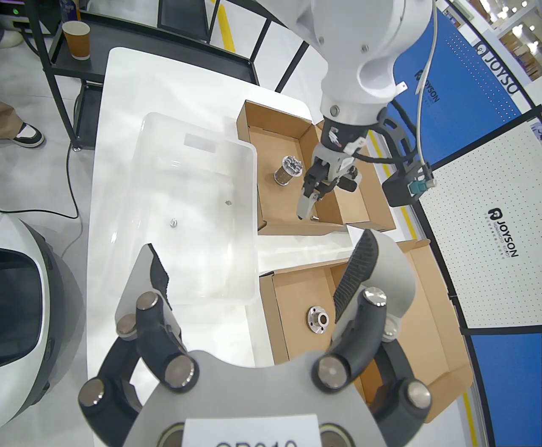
* **the black metal rack at (63, 63) depth:** 60.2 centimeters
* **pixel (265, 40) depth:** 192.0 centimeters
* **the white pegboard panel at (478, 253) depth:** 164.2 centimeters
* **pixel (117, 78) depth:** 41.3 centimeters
* **the paper cup at (77, 39) depth:** 57.4 centimeters
